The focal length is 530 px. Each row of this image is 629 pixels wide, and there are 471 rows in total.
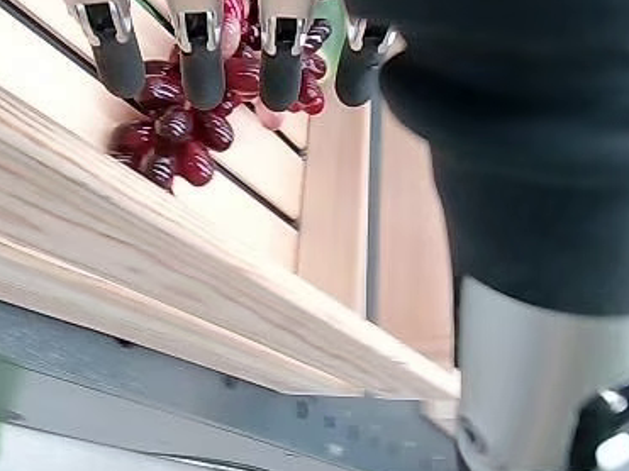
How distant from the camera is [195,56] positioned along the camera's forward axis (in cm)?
16.3

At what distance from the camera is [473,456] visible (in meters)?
0.112

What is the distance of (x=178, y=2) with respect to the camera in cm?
14.5

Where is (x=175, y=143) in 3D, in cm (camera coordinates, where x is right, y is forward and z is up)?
(-7.7, 29.1, 5.1)

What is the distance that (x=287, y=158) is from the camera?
42.2 cm

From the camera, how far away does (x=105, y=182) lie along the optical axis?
133mm

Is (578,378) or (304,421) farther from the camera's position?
(304,421)

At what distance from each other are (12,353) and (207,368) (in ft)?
0.386

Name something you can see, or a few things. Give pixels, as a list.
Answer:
- red grapes [168, 136]

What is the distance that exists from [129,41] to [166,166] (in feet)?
0.487

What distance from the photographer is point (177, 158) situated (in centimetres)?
29.3

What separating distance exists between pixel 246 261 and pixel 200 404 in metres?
0.194

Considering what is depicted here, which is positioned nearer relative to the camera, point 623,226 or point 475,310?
point 623,226

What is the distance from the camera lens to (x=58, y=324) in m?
0.260

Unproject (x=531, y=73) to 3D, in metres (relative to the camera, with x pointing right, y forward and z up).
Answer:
(0.023, 0.060, 0.017)

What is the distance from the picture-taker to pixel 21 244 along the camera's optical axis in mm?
172

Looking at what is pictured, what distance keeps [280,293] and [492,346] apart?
11.1 cm

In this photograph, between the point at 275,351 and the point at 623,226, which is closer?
the point at 623,226
